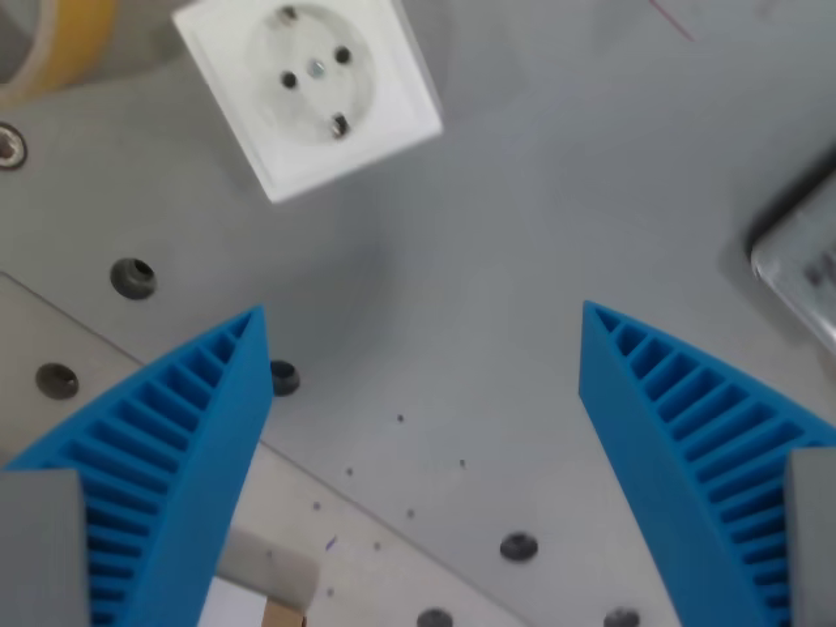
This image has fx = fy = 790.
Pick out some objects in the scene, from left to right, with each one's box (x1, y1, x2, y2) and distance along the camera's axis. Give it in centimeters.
yellow tape roll: [0, 0, 116, 107]; 24.1 cm
metal screw: [0, 123, 27, 170]; 29.3 cm
white power socket: [174, 0, 443, 202]; 25.3 cm
metal screw: [308, 59, 325, 78]; 25.0 cm
gray electronic device: [751, 176, 836, 353]; 29.9 cm

